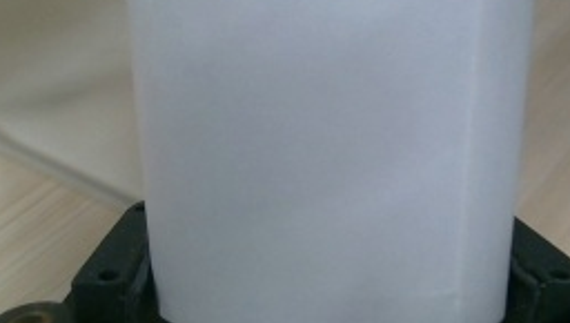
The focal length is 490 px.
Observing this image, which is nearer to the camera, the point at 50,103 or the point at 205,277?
the point at 205,277

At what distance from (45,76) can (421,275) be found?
0.16 metres

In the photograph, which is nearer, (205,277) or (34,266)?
(205,277)

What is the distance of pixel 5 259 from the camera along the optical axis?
143mm

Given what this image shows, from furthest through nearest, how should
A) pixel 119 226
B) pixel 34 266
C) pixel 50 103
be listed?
pixel 50 103 > pixel 34 266 > pixel 119 226

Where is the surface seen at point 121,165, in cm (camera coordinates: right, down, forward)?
(-5.3, 0.2, 15.4)

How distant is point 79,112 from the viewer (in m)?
0.17

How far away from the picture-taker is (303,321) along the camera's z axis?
61mm

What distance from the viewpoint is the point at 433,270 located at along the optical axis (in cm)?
6.1

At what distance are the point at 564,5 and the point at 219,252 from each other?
0.23 metres

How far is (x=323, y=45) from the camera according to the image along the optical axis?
2.19 inches

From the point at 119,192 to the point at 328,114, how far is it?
111mm

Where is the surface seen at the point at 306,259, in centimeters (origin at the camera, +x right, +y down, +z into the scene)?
(0.3, 1.2, 6.0)

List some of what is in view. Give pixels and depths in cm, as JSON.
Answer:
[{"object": "cup", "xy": [328, 132], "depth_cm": 5.7}]

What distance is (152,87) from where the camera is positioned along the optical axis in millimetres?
64

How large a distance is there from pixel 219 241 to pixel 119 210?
0.10 meters

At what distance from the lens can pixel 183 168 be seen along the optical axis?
0.06 meters

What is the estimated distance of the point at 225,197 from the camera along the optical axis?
61 millimetres
